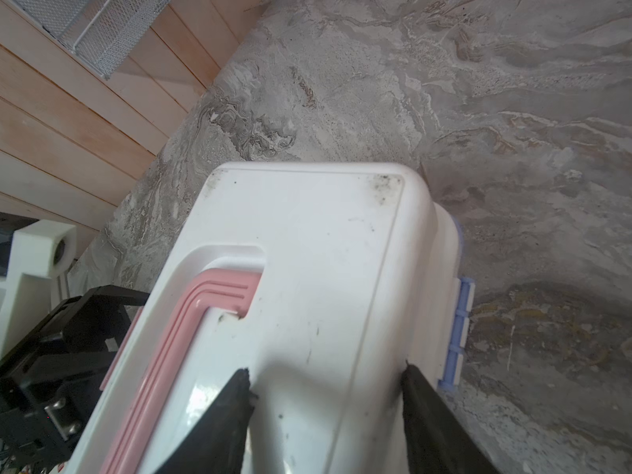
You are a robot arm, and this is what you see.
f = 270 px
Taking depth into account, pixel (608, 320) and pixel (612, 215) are 0.063 meters apart.
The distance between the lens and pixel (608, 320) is 0.149 meters.
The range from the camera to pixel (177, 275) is 0.148 meters.
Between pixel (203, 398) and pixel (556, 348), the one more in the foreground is pixel (203, 398).
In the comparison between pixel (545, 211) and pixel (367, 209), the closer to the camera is pixel (367, 209).
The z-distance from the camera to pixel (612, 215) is 0.165 meters.
